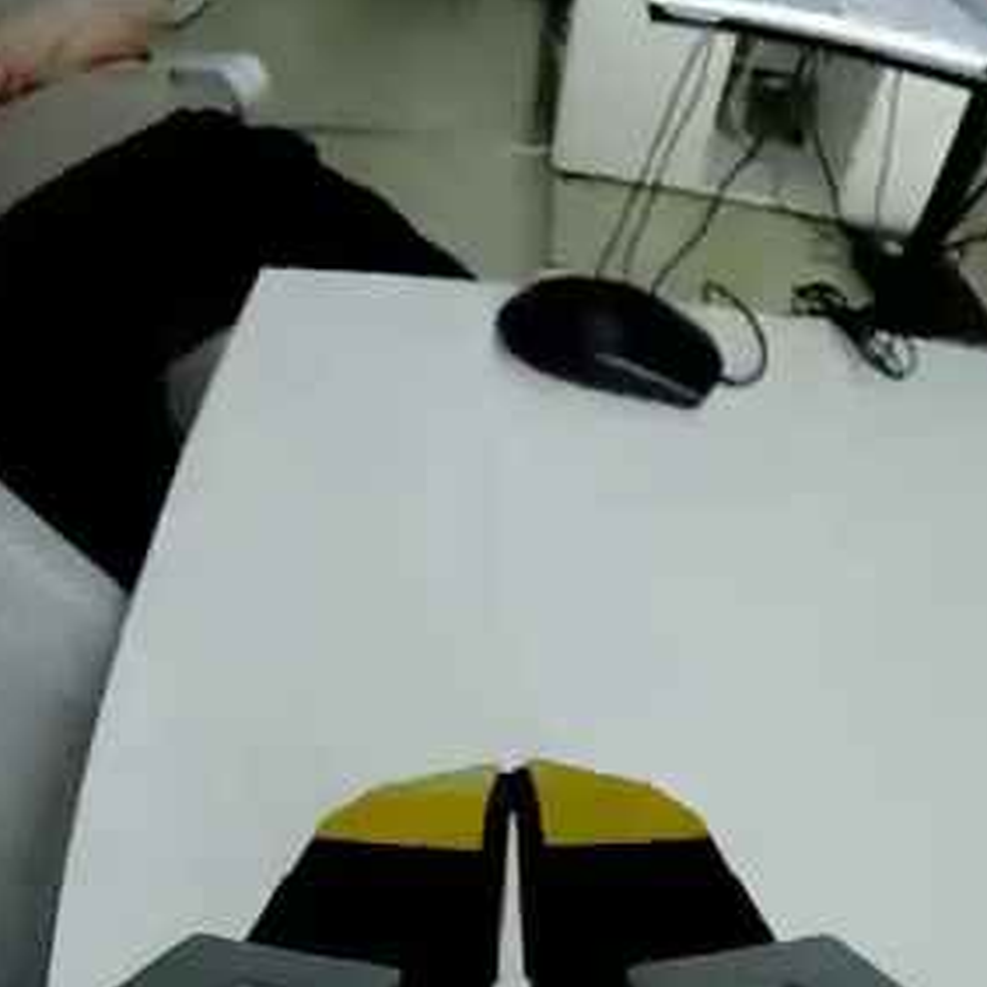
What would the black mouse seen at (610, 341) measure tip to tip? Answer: 116 mm
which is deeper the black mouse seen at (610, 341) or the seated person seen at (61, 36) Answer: the seated person
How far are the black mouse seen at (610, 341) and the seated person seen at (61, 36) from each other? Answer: 730 mm
